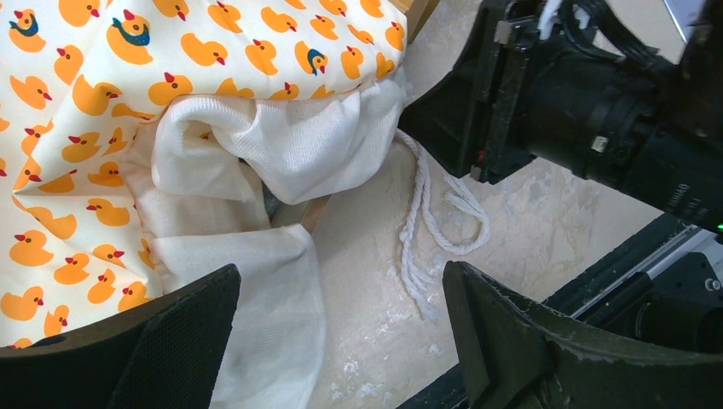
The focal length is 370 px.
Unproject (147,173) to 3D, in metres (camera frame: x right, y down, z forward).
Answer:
(-0.109, -0.017, 0.181)

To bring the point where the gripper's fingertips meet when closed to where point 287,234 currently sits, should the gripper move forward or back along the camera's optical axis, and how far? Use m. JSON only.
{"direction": "forward", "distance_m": 0.059}

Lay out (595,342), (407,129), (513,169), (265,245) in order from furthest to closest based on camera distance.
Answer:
(407,129), (513,169), (265,245), (595,342)

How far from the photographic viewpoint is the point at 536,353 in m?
0.076

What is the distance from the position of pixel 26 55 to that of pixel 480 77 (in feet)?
0.681

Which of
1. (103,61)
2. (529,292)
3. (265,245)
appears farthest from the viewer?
(529,292)

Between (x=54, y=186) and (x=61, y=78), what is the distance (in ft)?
0.151

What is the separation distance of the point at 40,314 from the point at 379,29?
21.9 cm

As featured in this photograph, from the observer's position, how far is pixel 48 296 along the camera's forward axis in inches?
6.47

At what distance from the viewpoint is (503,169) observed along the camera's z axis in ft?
0.682

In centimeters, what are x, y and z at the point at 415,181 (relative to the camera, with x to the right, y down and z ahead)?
(4.4, -2.4, 33.7)

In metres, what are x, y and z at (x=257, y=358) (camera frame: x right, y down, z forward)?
(-0.060, 0.081, 0.197)

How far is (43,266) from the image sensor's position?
17.0 centimetres

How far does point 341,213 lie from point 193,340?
221 millimetres

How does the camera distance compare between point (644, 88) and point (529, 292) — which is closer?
point (644, 88)

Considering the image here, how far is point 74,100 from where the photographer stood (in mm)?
127

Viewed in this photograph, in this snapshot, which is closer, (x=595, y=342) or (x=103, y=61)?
(x=595, y=342)

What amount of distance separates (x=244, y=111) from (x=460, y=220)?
241mm

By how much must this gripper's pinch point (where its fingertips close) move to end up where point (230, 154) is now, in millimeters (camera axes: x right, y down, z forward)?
(-55, -49, 20)

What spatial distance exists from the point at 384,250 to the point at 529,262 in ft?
0.487

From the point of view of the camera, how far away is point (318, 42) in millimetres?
175

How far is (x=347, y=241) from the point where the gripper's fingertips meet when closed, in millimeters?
171

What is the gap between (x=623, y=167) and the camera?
16.4cm

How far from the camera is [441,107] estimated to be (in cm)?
23.7

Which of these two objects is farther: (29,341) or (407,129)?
(407,129)

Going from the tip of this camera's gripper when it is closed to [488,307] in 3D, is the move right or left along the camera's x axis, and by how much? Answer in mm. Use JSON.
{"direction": "right", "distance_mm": 43}

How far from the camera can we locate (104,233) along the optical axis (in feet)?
0.491
